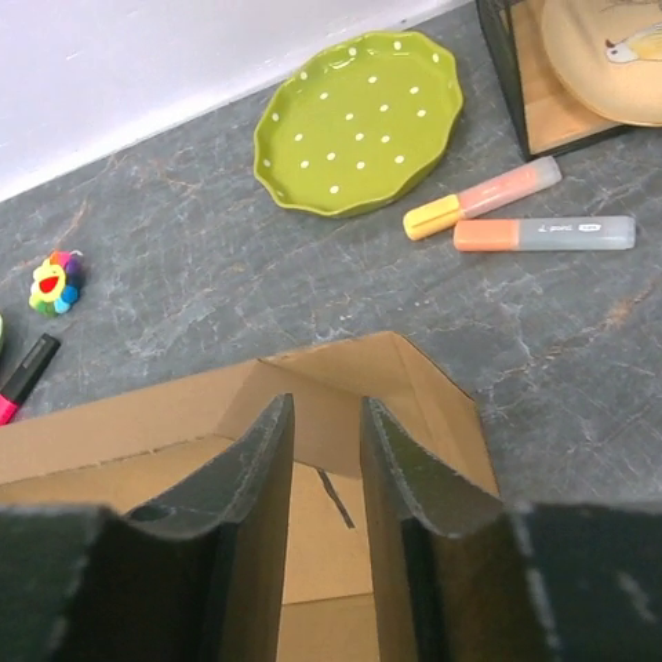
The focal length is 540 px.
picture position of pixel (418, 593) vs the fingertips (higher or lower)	lower
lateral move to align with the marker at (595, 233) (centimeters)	right 17.7
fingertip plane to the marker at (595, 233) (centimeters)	19.9
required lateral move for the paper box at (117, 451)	left
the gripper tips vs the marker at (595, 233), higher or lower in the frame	lower
